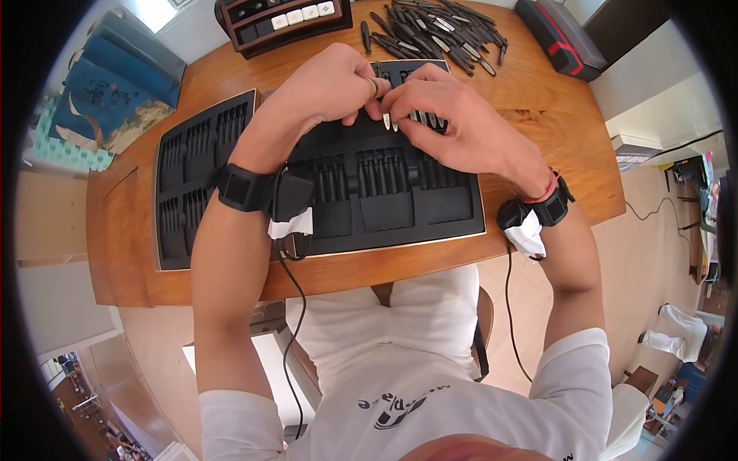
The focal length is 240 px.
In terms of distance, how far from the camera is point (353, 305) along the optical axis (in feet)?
1.561

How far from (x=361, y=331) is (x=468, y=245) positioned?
0.284m

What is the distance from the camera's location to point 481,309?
0.528 m

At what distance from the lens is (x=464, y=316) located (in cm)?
45.2

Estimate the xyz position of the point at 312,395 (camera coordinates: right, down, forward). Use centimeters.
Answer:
(-17.1, 43.5, 49.2)

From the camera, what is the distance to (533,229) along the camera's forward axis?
0.222 meters

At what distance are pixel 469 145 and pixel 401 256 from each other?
149 millimetres

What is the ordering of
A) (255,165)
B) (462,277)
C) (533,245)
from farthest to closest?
(462,277) → (533,245) → (255,165)

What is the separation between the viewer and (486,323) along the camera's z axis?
20.61 inches

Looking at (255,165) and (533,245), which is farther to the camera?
(533,245)

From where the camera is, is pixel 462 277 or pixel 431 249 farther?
pixel 462 277

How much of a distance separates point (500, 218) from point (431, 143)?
112 mm

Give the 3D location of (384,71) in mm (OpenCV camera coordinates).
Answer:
(10, -208, 259)

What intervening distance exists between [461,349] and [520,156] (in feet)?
1.374

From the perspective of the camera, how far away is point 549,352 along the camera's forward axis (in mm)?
200

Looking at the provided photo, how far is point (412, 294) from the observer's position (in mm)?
475

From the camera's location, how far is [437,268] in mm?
280

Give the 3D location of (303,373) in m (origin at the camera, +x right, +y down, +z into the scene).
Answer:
(-0.194, 0.376, 0.513)

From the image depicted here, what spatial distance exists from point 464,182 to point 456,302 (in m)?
0.284

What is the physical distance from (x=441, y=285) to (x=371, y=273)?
0.246m

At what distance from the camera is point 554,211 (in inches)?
7.96

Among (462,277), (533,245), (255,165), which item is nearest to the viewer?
(255,165)
